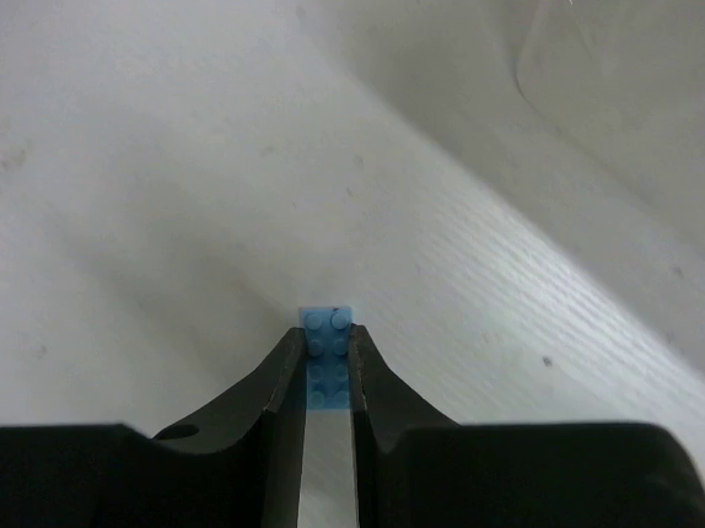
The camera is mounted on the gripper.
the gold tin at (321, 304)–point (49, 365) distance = not visible
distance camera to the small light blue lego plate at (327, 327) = 15 cm
